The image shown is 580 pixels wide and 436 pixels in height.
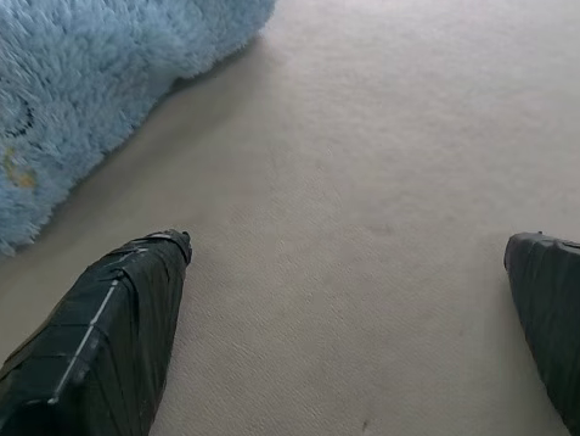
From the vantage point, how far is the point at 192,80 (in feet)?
0.473

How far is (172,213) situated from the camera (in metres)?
0.116

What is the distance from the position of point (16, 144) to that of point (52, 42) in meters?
0.023

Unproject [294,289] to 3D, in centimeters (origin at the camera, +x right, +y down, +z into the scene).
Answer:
(0.1, 1.5, 10.4)

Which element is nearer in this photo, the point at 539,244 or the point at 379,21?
the point at 539,244

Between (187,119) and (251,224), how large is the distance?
3.9 cm

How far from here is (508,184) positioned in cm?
12.0

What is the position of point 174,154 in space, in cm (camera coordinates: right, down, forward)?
(-3.0, -1.7, 12.6)

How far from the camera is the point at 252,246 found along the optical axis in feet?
0.365

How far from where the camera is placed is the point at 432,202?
118 millimetres

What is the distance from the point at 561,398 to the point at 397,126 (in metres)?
0.080

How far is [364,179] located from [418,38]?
0.064m

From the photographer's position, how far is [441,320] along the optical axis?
99 millimetres

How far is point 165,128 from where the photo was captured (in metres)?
0.131

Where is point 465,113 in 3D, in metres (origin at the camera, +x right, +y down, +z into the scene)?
(0.050, -0.030, 0.135)

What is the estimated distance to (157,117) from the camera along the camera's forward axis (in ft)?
0.439

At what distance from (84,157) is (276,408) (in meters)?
0.073

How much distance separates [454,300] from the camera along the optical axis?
3.99 inches

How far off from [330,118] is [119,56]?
0.057m

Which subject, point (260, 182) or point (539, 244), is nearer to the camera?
point (539, 244)

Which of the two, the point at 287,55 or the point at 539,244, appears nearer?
the point at 539,244
